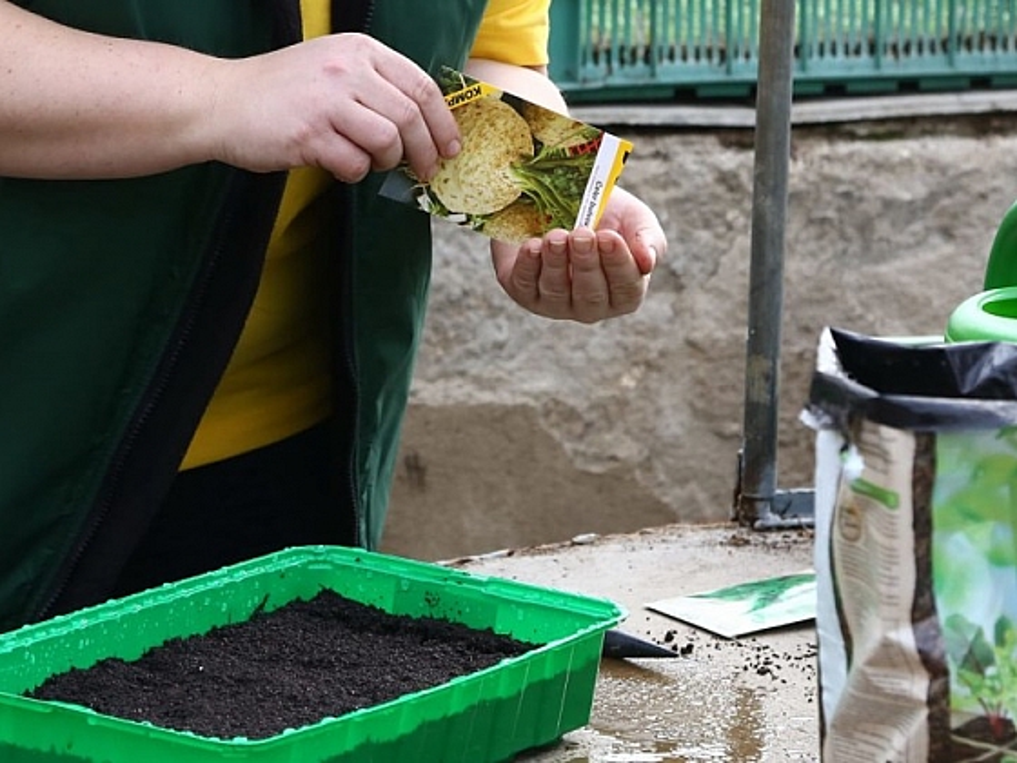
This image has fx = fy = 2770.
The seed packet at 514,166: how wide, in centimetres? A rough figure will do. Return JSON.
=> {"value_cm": 8}
